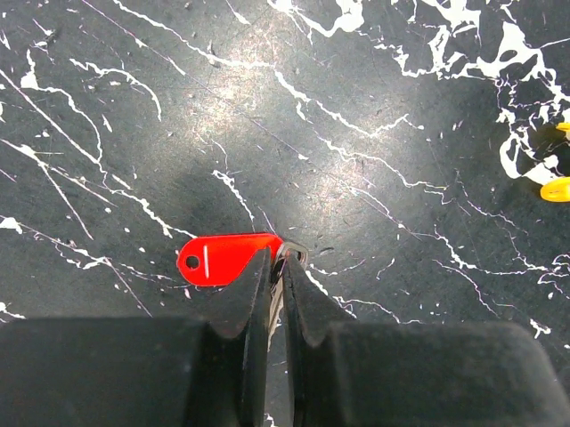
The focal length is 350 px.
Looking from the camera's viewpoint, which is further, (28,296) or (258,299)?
(28,296)

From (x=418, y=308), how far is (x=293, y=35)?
14.4 centimetres

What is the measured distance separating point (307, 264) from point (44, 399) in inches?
5.51

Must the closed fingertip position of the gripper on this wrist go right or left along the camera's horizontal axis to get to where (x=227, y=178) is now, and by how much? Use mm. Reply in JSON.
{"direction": "left", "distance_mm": 20}

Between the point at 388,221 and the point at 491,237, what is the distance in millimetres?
59

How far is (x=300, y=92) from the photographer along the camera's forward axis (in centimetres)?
15.3

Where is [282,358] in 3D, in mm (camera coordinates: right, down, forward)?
(2, 70, 170)

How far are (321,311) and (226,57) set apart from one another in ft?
0.373

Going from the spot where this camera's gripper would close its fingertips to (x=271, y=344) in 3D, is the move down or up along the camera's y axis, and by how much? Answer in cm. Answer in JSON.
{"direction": "down", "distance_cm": 4.3}

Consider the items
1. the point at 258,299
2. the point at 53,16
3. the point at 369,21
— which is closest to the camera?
the point at 258,299

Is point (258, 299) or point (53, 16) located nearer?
point (258, 299)

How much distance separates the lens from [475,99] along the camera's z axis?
16.7cm

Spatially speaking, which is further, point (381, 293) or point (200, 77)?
point (381, 293)

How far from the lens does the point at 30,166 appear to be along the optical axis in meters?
0.139

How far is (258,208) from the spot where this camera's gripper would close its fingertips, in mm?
25

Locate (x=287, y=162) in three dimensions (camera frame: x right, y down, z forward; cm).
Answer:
(0.4, -2.4, 15.6)

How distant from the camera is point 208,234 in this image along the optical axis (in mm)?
155

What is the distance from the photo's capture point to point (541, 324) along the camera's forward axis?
193 mm

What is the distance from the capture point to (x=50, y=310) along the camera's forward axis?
148mm

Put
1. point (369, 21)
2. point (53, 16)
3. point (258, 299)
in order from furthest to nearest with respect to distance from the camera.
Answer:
point (369, 21), point (53, 16), point (258, 299)

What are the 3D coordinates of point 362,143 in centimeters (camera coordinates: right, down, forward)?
(3.9, -3.3, 16.1)

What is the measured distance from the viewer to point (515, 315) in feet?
0.620

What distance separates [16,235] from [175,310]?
0.236ft

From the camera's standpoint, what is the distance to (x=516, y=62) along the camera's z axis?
168 mm

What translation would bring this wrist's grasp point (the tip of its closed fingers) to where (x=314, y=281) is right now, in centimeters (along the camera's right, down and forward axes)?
(1.9, 1.2, 1.7)

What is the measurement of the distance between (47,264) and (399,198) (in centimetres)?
15.9

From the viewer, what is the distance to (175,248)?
0.154 m
